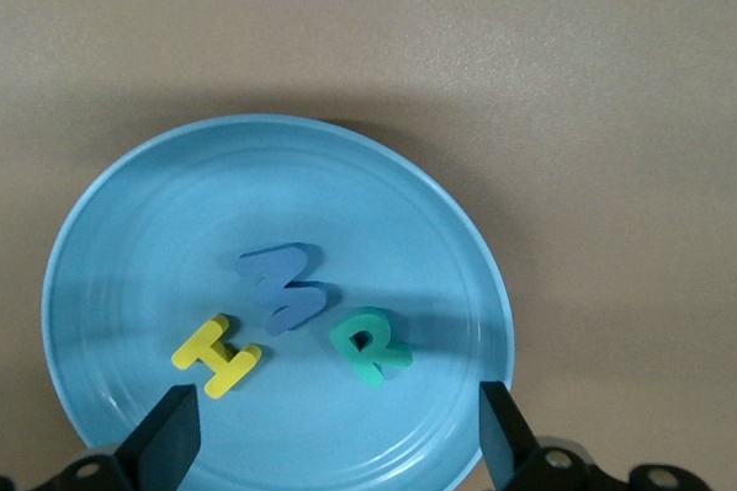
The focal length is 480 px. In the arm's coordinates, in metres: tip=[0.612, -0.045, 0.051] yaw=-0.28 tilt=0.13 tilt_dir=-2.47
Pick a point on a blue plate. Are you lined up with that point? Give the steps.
Blue plate: at (301, 436)
Spot straight below the gripper: (353, 328)
Error right in the picture ≈ -0.027 m
Error up in the picture ≈ -0.060 m
Picture right, in the arm's axes = (cos(yaw), sin(yaw)) = (cos(-0.28), sin(-0.28)) = (0.961, -0.276)
Picture up, in the arm's axes = (-sin(yaw), cos(yaw)) = (0.276, 0.961)
Move = error right · picture right + error up · picture up = -0.027 · (0.961, -0.276) + (-0.060) · (0.276, 0.961) = (-0.043, -0.050) m
Goal = tip + move = (0.612, -0.045) + (-0.043, -0.050) = (0.569, -0.095) m
Length of the move = √((-0.043)² + (-0.050)²) = 0.066 m
Lined up (within 0.02 m)? 0.066 ≥ 0.02, so no
